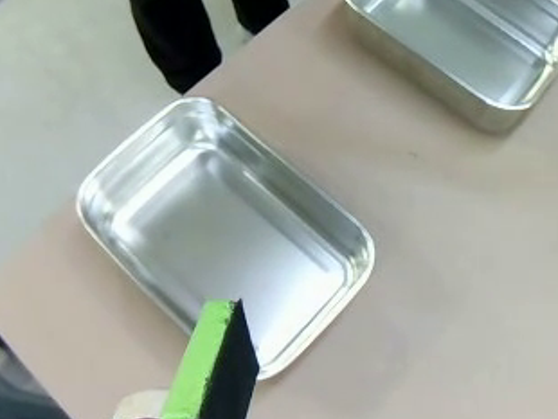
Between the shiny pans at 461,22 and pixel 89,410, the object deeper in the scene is the shiny pans at 461,22.
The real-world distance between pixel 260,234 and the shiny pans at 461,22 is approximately 26 cm.
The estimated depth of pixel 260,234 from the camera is 48 cm.
